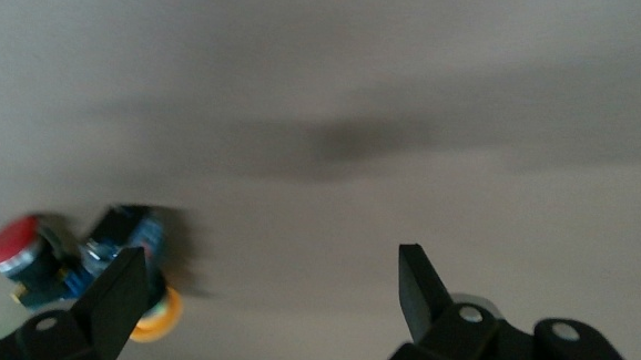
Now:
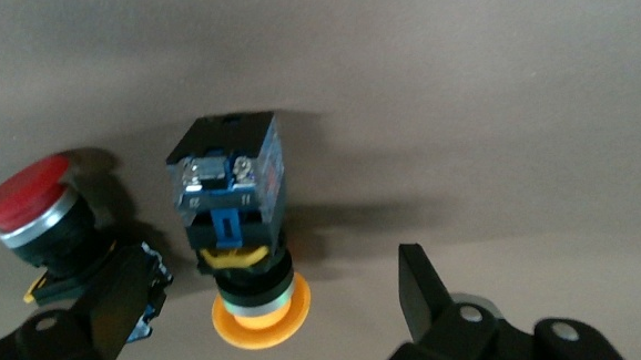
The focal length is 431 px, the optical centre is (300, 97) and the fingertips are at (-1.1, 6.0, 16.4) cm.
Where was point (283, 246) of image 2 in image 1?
[160, 276]
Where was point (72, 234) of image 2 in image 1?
[39, 265]
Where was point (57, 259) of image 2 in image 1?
[30, 278]
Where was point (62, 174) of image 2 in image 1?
[33, 229]
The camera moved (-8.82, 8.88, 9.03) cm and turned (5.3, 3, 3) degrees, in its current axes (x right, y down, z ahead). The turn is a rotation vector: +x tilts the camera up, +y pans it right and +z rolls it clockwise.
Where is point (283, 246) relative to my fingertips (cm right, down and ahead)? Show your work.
Same point in image 1: (160, 276)
Lens distortion: small
Without the rotation = (160, 276) rotated by (-5.3, -3, -3) degrees = (139, 337)
Shift in x = 139 - 283 = -144 px
Pixels from centre = 139 - 300 = -161 px
Depth = (focal length * move right - pixels from centre * move ahead) / shift = (431 * (-8.82) - (-161) * 9.03) / (-144) = (-3801.42 - (-1453.83)) / (-144) = -2347.59 / (-144) = 16.3 cm
Right of the camera = (x - centre x) * depth / focal length = (283 - 300) * 16.3 / 431 = -0.6 cm
Down from the camera = (y - centre y) * depth / focal length = (246 - 97) * 16.3 / 431 = 5.6 cm
Offset = (right, down, depth) - fingertips = (-0.6, 5.6, 16.3) - (-1.1, 6.0, 16.4) = (0.5, -0.4, -0.1) cm
Between the fingers? yes
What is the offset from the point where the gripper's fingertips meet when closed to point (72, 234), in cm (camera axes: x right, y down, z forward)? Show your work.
Same point in image 1: (39, 265)
Lens distortion: small
Without the rotation = (39, 265) rotated by (-5.3, -3, -3) degrees = (6, 335)
Shift in y = 335 - 234 = 101 px
Pixels from centre = 335 - 97 = 238 px
Depth = (focal length * move down - pixels from centre * move ahead) / shift = (431 * 8.88 - 238 * 9.03) / 101 = (3827.28 - 2149.14) / 101 = 1678.14 / 101 = 16.6 cm
Right of the camera: about -8.9 cm
Down from the camera: about 5.4 cm
Offset = (right, down, depth) - fingertips = (-8.9, 5.4, 16.6) - (-1.1, 6.0, 16.4) = (-7.8, -0.6, 0.2) cm
Between the fingers? no
